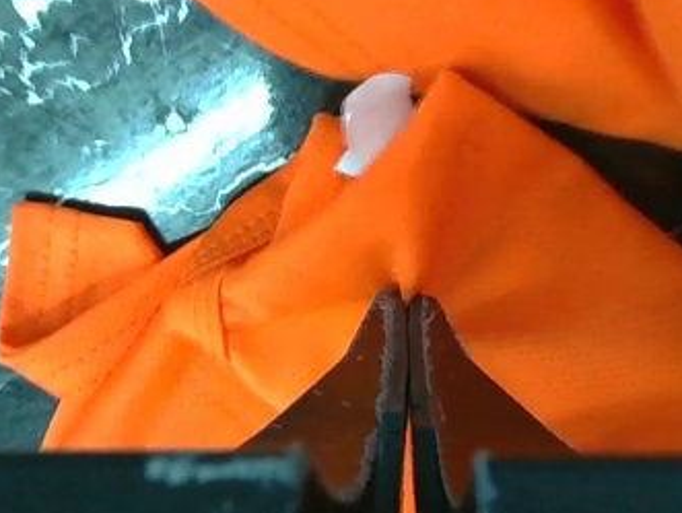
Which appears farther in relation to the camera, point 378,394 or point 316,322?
point 316,322

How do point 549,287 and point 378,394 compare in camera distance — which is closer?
point 378,394

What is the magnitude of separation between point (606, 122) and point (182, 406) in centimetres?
11.1

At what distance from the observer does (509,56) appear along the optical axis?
15.1 cm

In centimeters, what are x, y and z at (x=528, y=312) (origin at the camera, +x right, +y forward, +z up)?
(3.7, 15.6, -1.1)

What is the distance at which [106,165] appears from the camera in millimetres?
184

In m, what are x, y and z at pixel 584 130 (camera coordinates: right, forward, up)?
(0.055, 0.178, 0.029)

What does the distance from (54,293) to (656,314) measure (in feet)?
0.432

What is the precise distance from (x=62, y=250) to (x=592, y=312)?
11.7cm

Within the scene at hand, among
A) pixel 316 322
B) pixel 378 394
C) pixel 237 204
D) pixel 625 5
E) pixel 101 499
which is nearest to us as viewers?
pixel 101 499

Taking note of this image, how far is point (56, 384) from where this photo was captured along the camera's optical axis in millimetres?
190

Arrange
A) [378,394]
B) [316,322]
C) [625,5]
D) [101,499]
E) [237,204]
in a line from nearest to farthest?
[101,499] < [378,394] < [625,5] < [316,322] < [237,204]

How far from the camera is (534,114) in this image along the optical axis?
0.168m

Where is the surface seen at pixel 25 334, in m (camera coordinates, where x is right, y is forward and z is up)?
(-0.071, 0.191, -0.017)

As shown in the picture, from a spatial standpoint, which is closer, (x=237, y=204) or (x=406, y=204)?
(x=406, y=204)

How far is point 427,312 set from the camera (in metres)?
0.132

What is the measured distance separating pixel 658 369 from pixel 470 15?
7.8cm

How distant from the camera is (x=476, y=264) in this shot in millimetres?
157

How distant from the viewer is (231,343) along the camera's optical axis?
174 millimetres

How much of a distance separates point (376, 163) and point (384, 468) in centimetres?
8.4

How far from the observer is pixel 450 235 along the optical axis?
0.155 metres

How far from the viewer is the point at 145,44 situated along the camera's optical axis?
174 millimetres

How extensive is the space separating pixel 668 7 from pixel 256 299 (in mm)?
95
